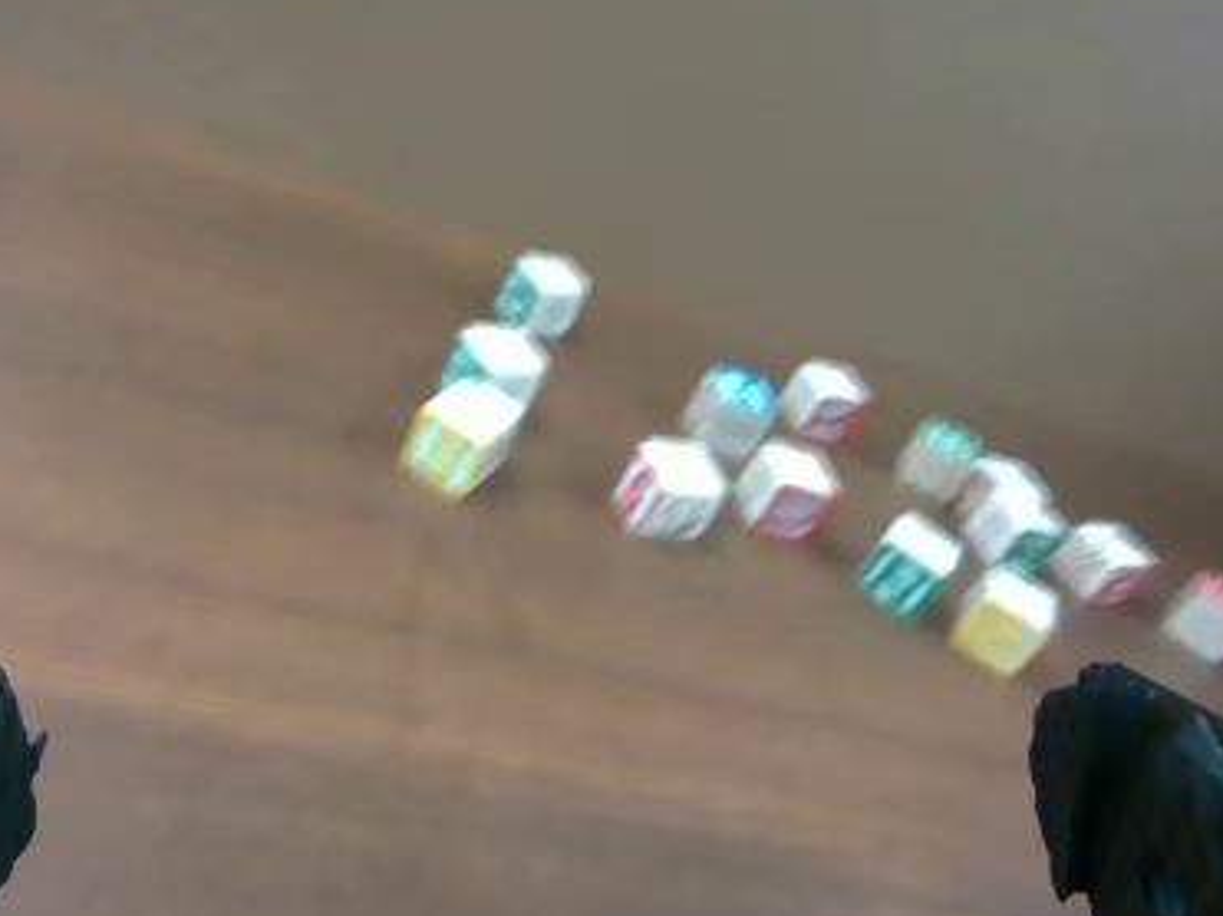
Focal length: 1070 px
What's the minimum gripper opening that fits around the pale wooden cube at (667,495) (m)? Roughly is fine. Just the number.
0.04
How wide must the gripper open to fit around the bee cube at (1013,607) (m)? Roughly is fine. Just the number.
0.04
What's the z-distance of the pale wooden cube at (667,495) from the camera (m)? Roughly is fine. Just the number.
0.43
